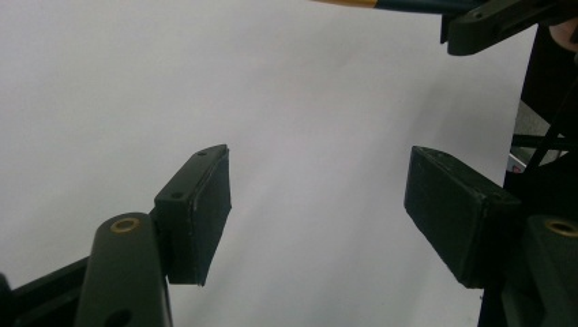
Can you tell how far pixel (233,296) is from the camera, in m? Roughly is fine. 0.16 meters
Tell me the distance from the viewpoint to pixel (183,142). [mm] 183 millimeters
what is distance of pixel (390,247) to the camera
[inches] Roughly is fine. 8 inches
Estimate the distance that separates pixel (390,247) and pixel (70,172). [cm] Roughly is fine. 20 centimeters
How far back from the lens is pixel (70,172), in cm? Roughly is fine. 16 centimeters
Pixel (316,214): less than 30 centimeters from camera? Yes
